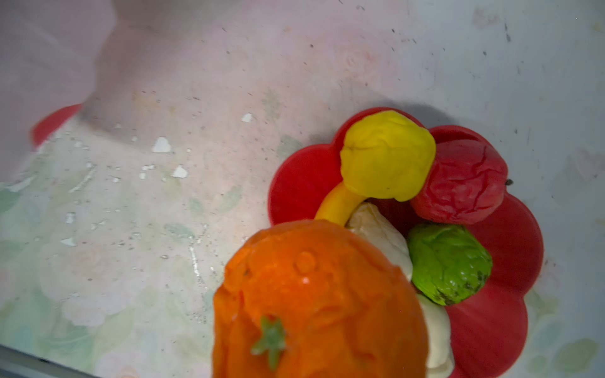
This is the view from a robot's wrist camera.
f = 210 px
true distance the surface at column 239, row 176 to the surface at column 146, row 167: 4.2 inches
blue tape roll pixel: not found
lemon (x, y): column 386, row 157
